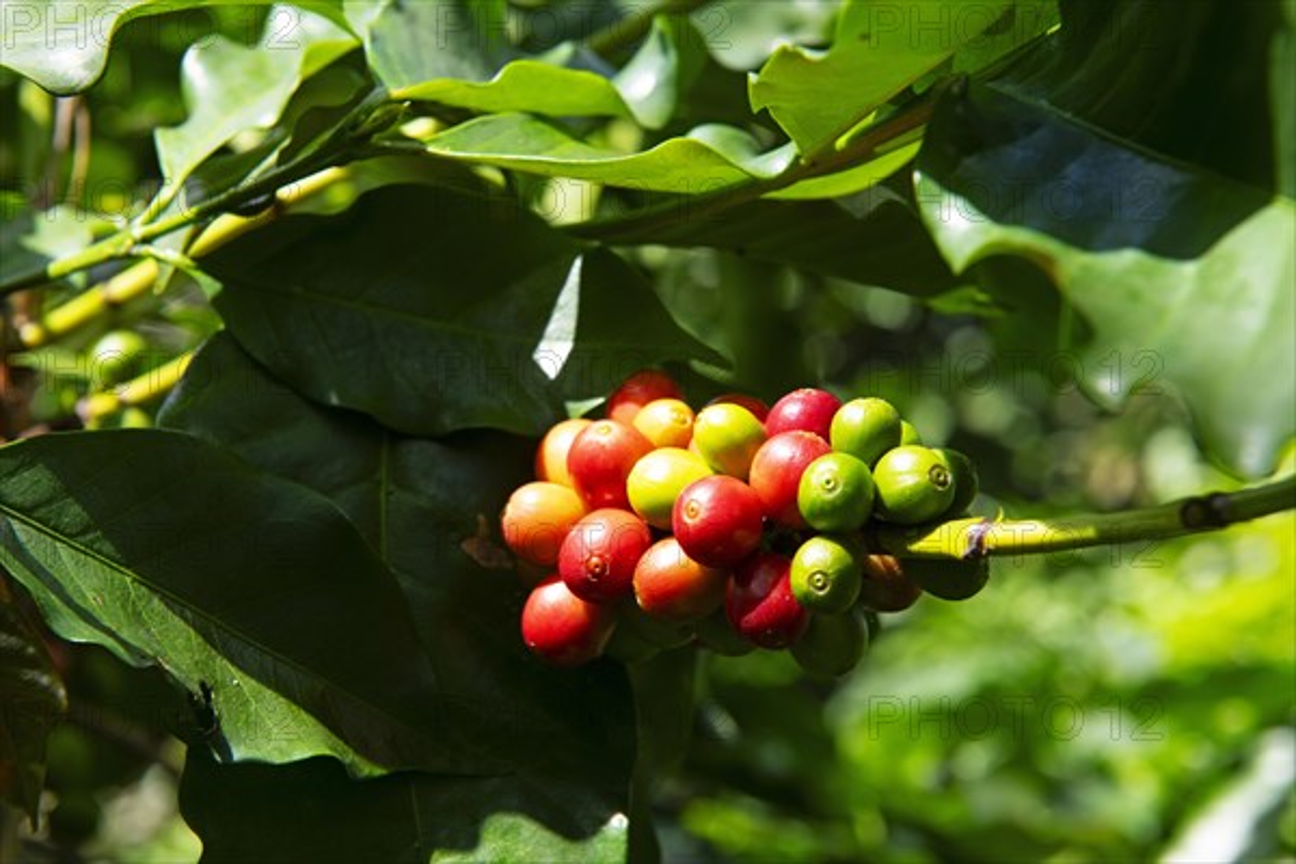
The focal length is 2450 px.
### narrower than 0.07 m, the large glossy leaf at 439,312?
Yes

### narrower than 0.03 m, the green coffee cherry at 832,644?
Yes

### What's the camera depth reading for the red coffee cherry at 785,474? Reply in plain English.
Looking through the camera, the red coffee cherry at 785,474 is about 0.379 m away.

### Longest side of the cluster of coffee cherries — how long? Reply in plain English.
The actual length of the cluster of coffee cherries is close to 0.074 m.

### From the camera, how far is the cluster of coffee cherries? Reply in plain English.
The cluster of coffee cherries lies at roughly 0.377 m from the camera.

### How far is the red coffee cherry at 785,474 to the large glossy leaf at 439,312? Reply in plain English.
The distance of the red coffee cherry at 785,474 from the large glossy leaf at 439,312 is about 0.089 m.

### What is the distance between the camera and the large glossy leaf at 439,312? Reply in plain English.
From where the picture was taken, the large glossy leaf at 439,312 is about 0.440 m away.

